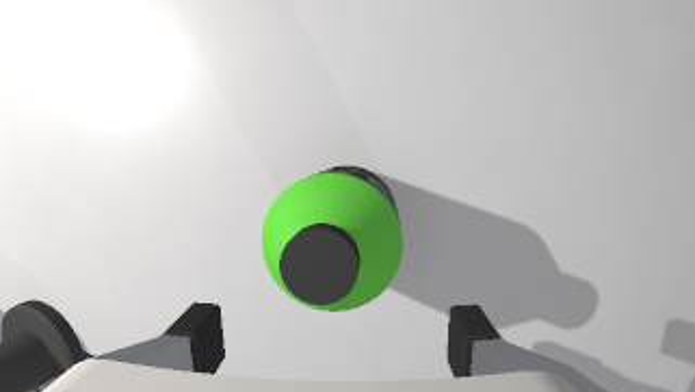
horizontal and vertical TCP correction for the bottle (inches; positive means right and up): -0.1, 1.1
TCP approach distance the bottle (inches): 0.6
